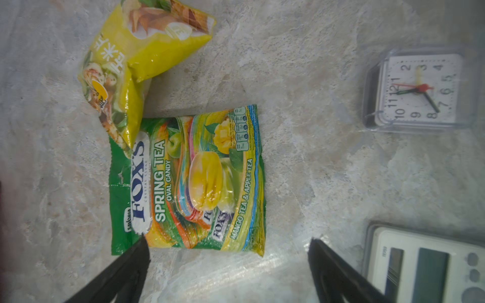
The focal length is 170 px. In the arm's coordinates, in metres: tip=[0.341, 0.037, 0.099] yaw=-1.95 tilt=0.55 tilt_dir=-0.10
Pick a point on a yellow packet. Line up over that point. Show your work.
Yellow packet: at (152, 33)
Spot straight below the gripper: (238, 216)
Error right in the picture ~ -0.063 m
Error up in the picture ~ 0.142 m
Picture right, in the arm's axes = (cos(yaw), sin(yaw)) = (cos(-1.95), sin(-1.95)) = (-0.370, -0.929)
Picture up, in the arm's axes = (-sin(yaw), cos(yaw)) = (0.929, -0.370)
Move = error right * picture right + error up * picture up = -0.063 * (-0.370, -0.929) + 0.142 * (0.929, -0.370) = (0.155, 0.006) m
Target = tip + move = (0.341, 0.037) + (0.155, 0.006) = (0.496, 0.043) m
Length of the move = sqrt(0.155**2 + 0.006**2) = 0.155 m
Lined up to begin with (within 0.02 m)? 0.155 >= 0.02, so no
